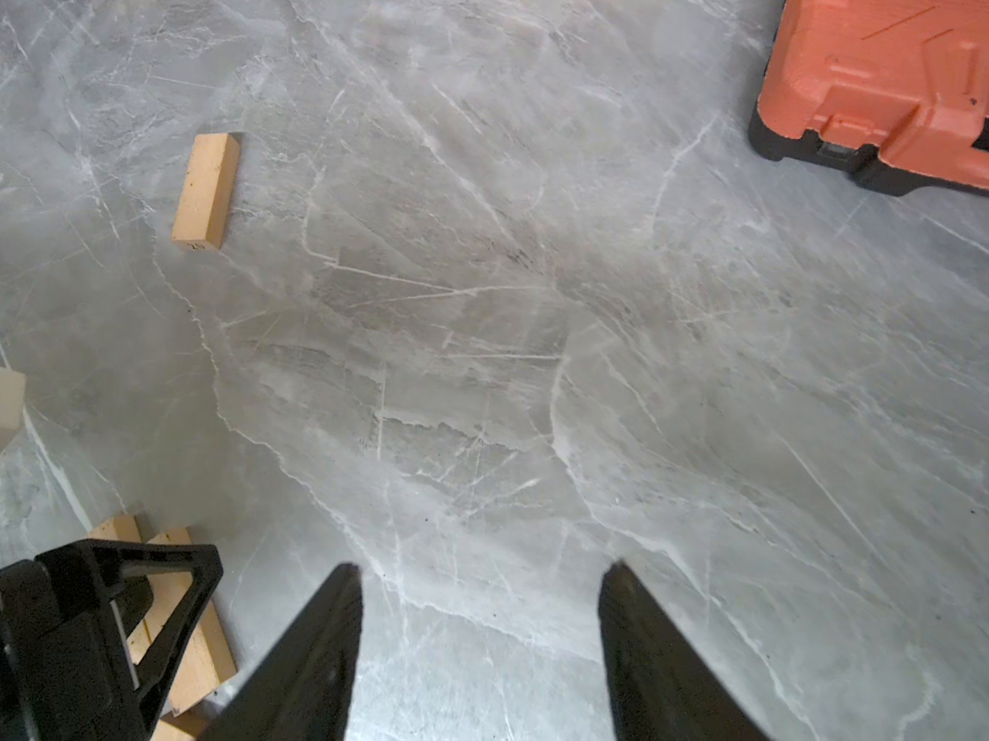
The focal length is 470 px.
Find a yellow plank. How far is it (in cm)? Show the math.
Location: (209, 181)
Edges: (194, 249), (217, 134)
Size in pixels = √((217 - 194)² + (249 - 134)²) = 117 px
Physical size ≈ 7.8 cm
Depth = focal length · physical size / size in pixels = 470 · 7.8 / 117 = 31.3 cm
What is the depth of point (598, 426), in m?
0.24
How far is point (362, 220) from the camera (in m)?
0.30
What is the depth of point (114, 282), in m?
0.31
